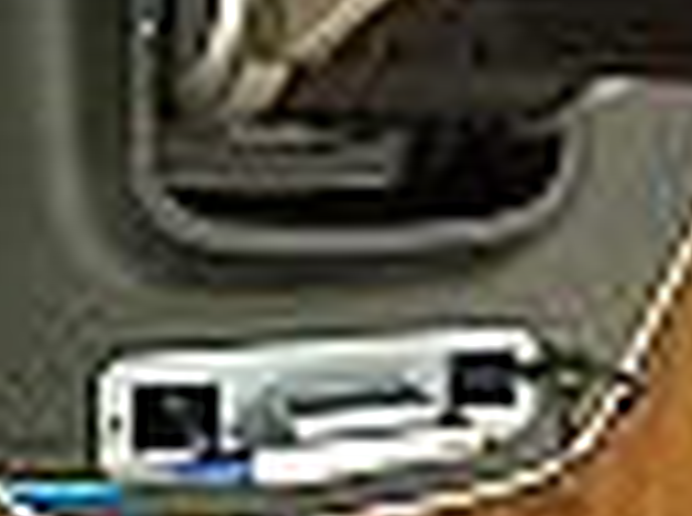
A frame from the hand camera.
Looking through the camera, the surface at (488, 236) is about 448 mm away.
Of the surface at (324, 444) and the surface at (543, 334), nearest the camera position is the surface at (324, 444).
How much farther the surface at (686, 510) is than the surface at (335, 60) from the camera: 797 mm.
